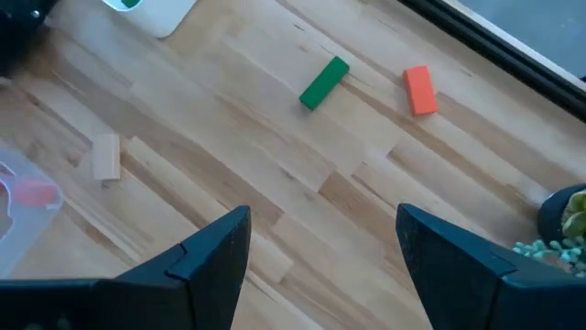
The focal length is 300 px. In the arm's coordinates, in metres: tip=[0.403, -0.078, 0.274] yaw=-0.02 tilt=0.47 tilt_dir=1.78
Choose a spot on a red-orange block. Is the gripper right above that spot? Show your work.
Red-orange block: at (420, 88)
Spot straight below the gripper: (332, 200)
Error right in the image ≈ 0.113 m
Error up in the image ≈ 0.142 m
Image right, in the arm's axes = (cos(yaw), sin(yaw)) = (cos(-0.02), sin(-0.02)) = (1.000, -0.020)
Image up, in the arm's axes = (-sin(yaw), cos(yaw)) = (0.020, 1.000)
Move = error right · image right + error up · image up = 0.113 · (1.000, -0.020) + 0.142 · (0.020, 1.000) = (0.116, 0.140) m
Target = tip + move = (0.403, -0.078) + (0.116, 0.140) = (0.519, 0.062) m
Length of the move = √(0.116² + 0.140²) = 0.182 m
Lined up (within 0.02 m)? 0.182 ≥ 0.02, so no
